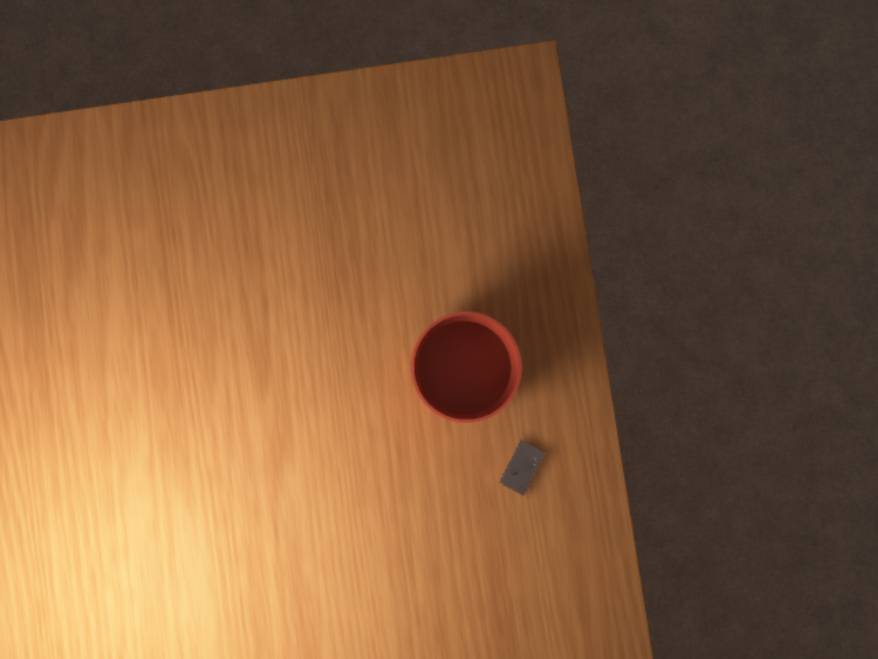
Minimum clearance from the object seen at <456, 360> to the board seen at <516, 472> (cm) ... 5.7 cm
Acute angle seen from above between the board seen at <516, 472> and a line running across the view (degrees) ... 62°
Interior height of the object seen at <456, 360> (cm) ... 9.6 cm
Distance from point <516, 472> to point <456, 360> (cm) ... 17.4 cm
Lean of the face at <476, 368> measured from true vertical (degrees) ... 90°
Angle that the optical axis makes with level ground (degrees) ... 87°
